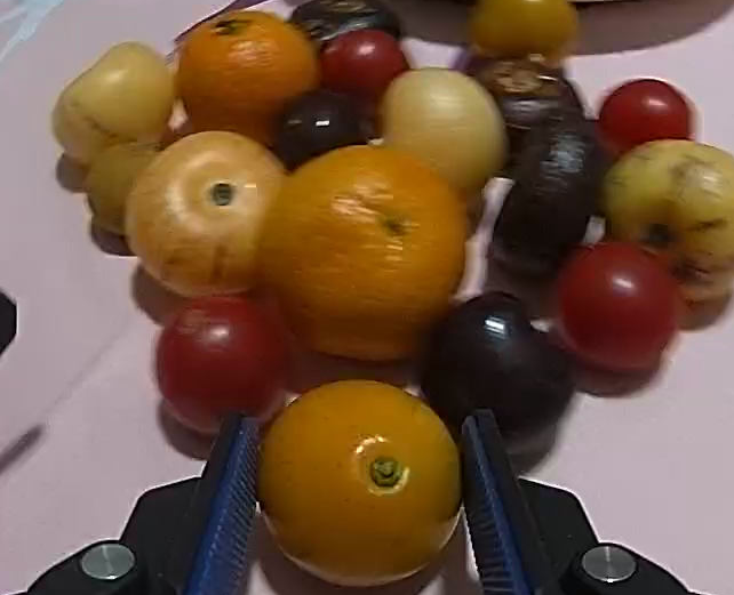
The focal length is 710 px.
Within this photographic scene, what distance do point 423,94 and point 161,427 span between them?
105 millimetres

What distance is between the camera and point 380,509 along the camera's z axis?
0.107 m

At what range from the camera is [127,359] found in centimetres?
16.9

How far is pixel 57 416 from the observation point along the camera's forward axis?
157 mm

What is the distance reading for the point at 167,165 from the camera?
17.0cm

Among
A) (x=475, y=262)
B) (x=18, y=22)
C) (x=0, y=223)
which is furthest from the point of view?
(x=18, y=22)

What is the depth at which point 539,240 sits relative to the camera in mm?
159

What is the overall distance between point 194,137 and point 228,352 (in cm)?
6.4

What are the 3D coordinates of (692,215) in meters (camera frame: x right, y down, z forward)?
(0.074, -0.018, 0.148)

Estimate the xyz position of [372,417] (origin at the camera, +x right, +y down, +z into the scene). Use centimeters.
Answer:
(0.1, 1.9, 11.3)

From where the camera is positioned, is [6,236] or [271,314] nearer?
[271,314]

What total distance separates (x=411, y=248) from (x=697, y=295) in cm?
7.5

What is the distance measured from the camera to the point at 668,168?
6.00 inches

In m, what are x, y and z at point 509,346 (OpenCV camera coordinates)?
(0.028, 0.010, 0.136)

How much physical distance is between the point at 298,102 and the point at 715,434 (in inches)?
5.55

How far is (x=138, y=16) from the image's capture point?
0.288 meters

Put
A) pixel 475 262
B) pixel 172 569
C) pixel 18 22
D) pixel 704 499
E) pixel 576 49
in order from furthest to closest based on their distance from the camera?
pixel 18 22 → pixel 576 49 → pixel 475 262 → pixel 704 499 → pixel 172 569

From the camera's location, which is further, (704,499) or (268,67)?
(268,67)

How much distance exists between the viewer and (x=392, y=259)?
13.9 cm

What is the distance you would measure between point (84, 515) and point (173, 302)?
0.062 metres

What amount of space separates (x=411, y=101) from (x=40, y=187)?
12.7cm

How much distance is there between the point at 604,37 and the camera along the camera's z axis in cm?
25.5

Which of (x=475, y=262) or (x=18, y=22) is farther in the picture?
(x=18, y=22)
